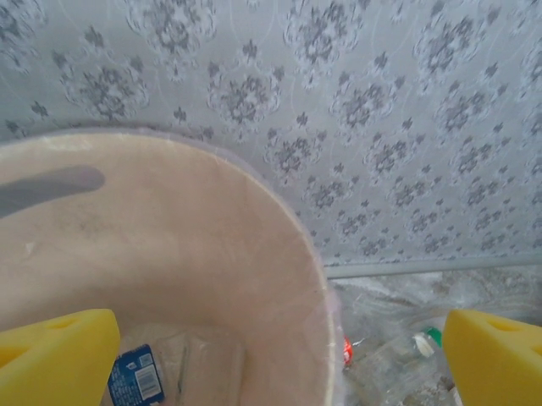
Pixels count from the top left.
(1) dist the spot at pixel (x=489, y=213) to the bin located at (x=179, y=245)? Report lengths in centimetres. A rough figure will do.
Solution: Around 47 centimetres.
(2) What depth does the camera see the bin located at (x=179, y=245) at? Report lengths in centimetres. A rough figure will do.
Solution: Around 31 centimetres.
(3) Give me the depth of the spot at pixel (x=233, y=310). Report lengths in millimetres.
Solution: Around 343 millimetres.
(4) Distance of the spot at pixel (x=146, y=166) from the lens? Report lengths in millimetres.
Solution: Around 253 millimetres.
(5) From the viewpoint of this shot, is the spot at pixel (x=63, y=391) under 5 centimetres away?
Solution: Nope.
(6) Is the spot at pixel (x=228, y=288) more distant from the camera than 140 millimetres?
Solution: Yep.
